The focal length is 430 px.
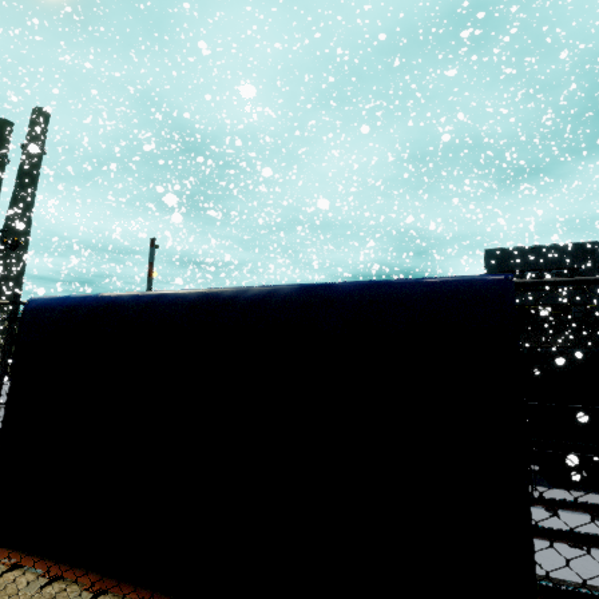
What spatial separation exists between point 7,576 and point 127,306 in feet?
14.7

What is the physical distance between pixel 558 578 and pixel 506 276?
5997mm

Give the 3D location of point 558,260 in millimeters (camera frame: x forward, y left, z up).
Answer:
(39653, -23849, 4012)

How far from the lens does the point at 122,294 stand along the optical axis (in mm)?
3458

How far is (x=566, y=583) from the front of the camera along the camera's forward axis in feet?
19.8

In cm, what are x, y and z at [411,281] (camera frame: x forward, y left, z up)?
(257, -67, 13)

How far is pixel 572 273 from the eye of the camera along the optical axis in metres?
39.2

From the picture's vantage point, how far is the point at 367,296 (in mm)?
2630

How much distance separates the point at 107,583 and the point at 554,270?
43391 mm

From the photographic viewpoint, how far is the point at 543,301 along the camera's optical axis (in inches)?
1561

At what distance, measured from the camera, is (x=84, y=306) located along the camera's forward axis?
11.7ft

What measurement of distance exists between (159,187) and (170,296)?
5134 millimetres

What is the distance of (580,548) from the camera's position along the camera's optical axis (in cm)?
693

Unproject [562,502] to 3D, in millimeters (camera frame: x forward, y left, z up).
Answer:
(8988, -5202, -3914)

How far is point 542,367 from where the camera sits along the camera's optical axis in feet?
7.62

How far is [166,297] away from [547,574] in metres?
2.78

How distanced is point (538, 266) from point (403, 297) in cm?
4361

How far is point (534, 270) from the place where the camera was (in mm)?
40310
